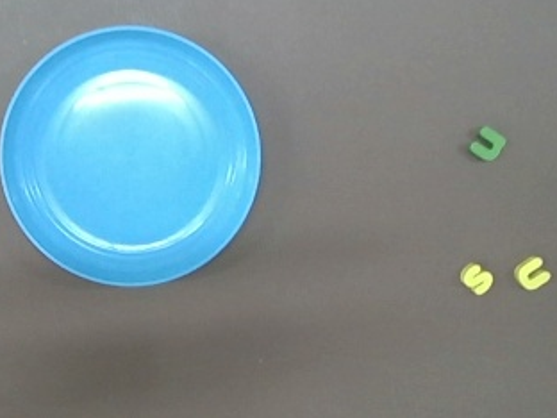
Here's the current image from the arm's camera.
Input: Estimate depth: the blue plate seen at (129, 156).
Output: 20.8 inches
